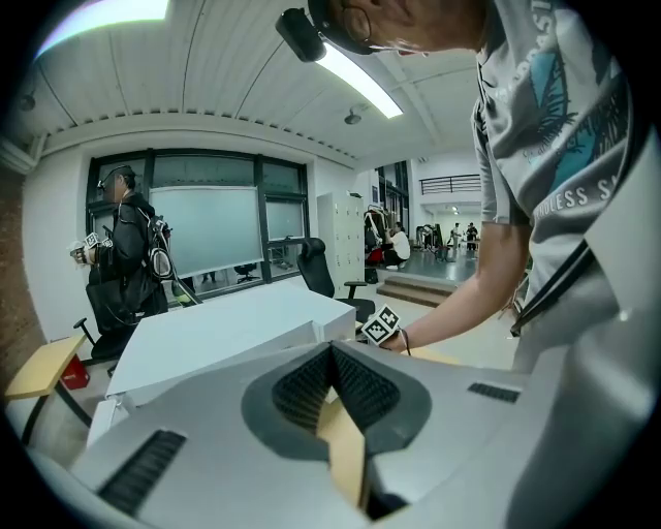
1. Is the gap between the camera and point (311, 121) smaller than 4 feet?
no
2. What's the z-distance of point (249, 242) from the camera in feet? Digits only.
8.1
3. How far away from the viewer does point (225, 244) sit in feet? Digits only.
7.2
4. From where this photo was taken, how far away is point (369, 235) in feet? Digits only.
12.6
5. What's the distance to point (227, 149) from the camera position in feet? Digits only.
6.2
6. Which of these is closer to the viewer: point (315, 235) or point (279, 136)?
point (279, 136)
